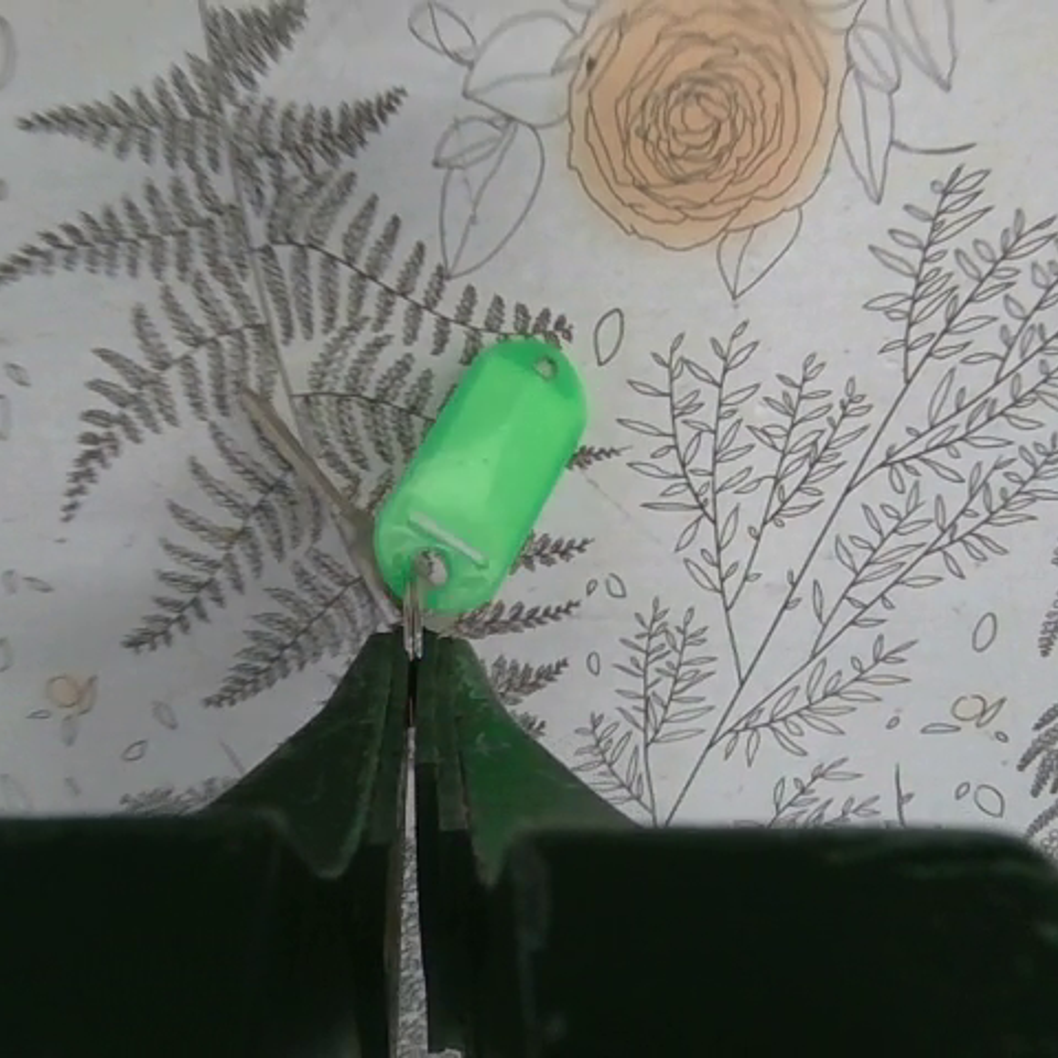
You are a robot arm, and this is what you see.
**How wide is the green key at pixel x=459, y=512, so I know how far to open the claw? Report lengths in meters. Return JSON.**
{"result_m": 0.021}

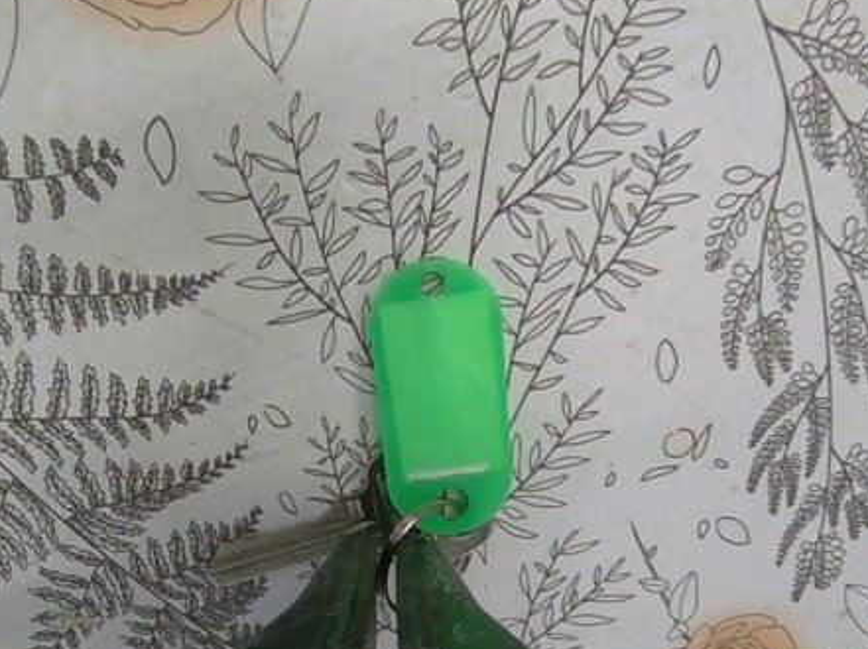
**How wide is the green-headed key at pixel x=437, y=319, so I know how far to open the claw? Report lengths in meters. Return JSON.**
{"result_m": 0.020}

